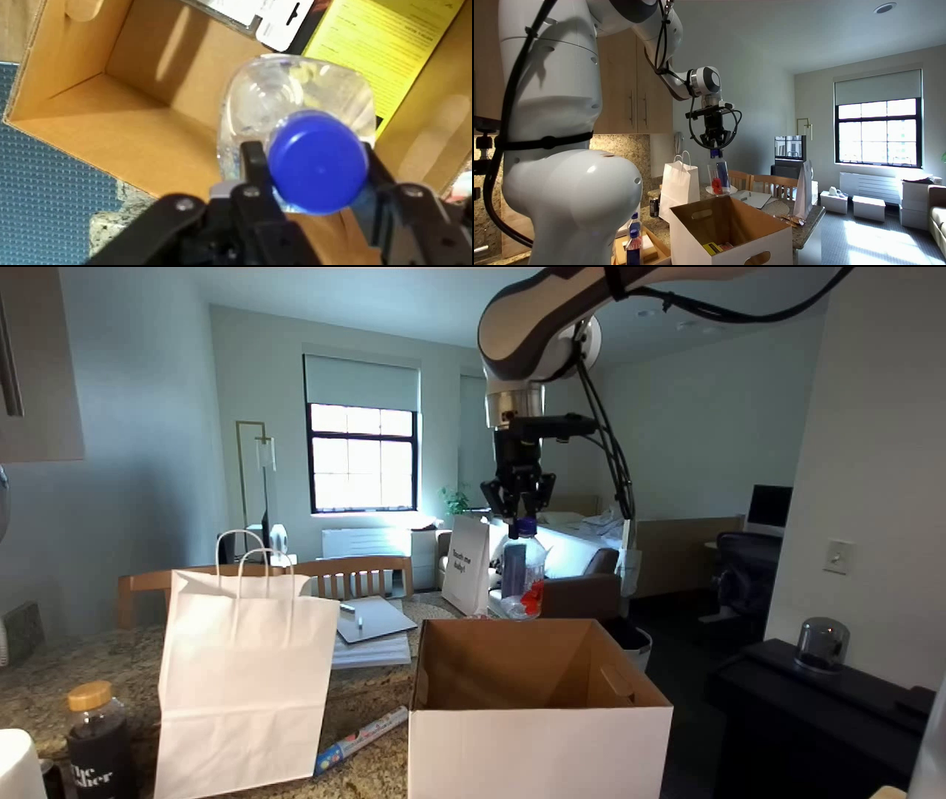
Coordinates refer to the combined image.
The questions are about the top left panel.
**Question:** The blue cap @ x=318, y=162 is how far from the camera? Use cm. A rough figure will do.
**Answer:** 14 centimeters

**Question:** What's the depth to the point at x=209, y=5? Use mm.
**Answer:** 600 millimeters

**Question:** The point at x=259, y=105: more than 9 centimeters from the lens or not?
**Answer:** yes

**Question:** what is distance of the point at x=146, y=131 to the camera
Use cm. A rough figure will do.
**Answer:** 54 centimeters

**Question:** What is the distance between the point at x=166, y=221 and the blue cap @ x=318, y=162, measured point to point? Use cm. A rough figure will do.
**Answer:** 5 centimeters

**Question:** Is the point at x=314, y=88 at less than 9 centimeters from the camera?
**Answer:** no

